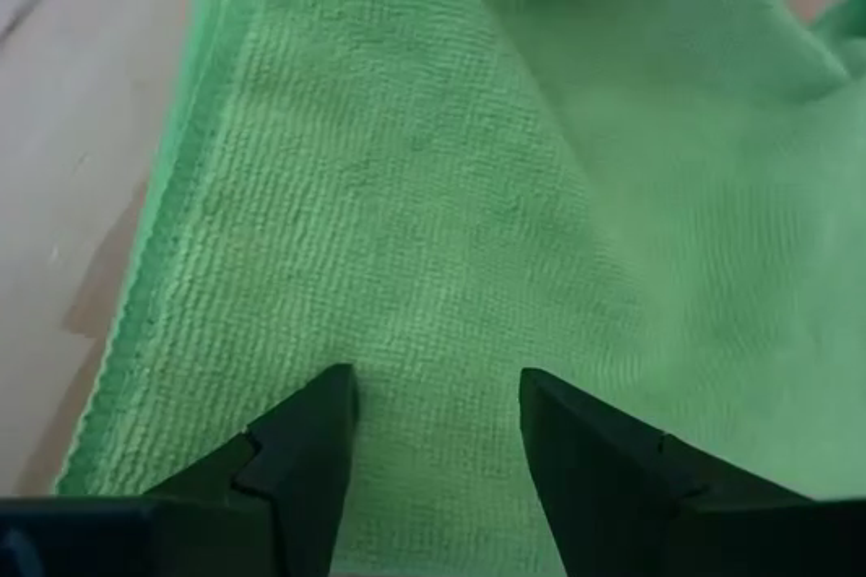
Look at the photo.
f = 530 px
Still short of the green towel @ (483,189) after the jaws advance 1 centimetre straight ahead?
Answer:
yes
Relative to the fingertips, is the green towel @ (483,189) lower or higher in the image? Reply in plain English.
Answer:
In the image, the green towel @ (483,189) appears higher than the fingertips.
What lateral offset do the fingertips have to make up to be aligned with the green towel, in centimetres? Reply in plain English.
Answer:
Looks like 1.1 centimetres to the right.
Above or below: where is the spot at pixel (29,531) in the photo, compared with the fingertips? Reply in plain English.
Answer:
The spot at pixel (29,531) appears below the fingertips in the photo.
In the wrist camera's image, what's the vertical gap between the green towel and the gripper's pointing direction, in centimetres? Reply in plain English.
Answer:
Offset is 3.8 centimetres up.
